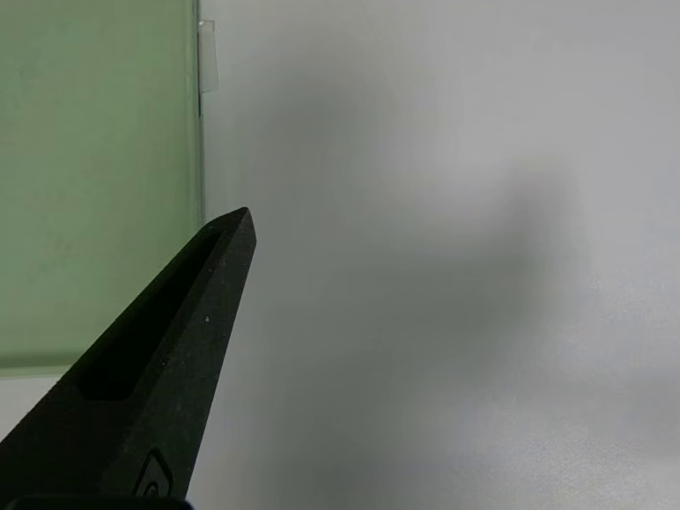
Depth reading at pixel (84, 7), in cm?
26.1
Less than 40 centimetres between the lens and pixel (19, 244)? Yes or no?
yes
Distance between pixel (66, 322) and pixel (194, 410) please
Measure in cm.
18.0
What distance separates pixel (371, 181) from the camera, in cm?
22.9
Between pixel (404, 252) and pixel (19, 244), how far is it, in cm?
16.0
What's the range from the camera to pixel (404, 252), in cm?
22.3
